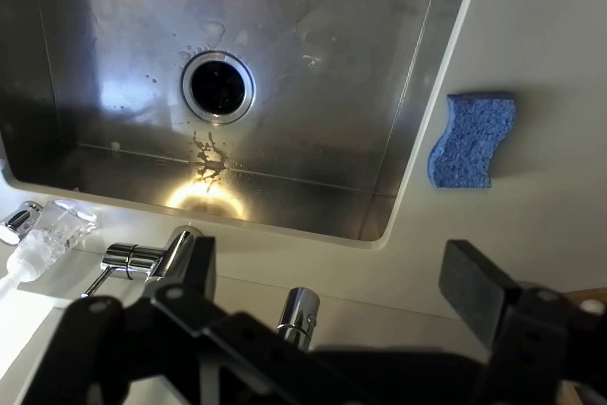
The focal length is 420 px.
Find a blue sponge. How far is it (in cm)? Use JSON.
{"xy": [473, 141], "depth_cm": 46.2}
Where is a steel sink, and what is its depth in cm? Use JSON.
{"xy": [303, 121], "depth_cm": 68.1}
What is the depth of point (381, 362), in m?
0.09
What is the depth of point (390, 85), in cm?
62.5
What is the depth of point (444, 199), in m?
0.53
